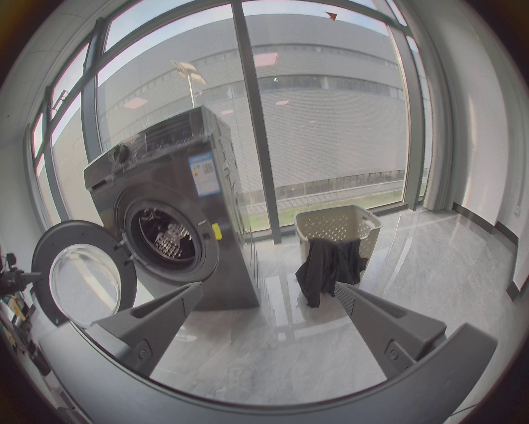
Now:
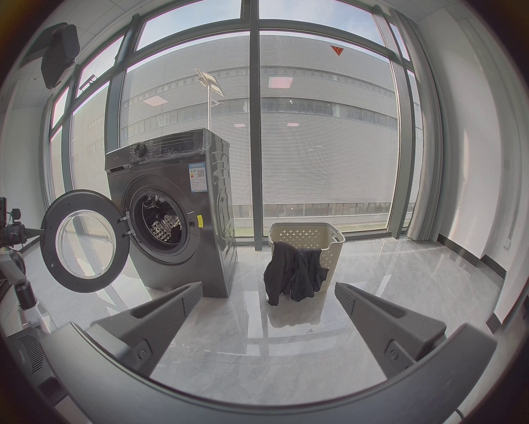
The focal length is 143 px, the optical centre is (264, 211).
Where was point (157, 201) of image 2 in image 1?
[156, 211]
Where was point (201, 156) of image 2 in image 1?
[204, 144]
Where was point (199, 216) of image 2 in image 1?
[215, 225]
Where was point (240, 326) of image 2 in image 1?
[281, 336]
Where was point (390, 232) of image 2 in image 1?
[406, 204]
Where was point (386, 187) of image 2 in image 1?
[399, 158]
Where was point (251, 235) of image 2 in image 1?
[268, 227]
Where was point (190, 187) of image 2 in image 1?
[196, 189]
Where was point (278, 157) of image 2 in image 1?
[285, 137]
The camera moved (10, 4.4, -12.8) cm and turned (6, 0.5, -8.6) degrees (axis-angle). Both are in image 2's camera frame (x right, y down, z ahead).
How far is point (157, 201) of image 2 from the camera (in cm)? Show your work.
Same point in image 1: (156, 211)
Lens distortion: too large to triangulate
Depth ≈ 64.8 cm
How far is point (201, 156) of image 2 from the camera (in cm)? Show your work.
Same point in image 1: (204, 144)
Lens distortion: too large to triangulate
Depth ≈ 48.2 cm
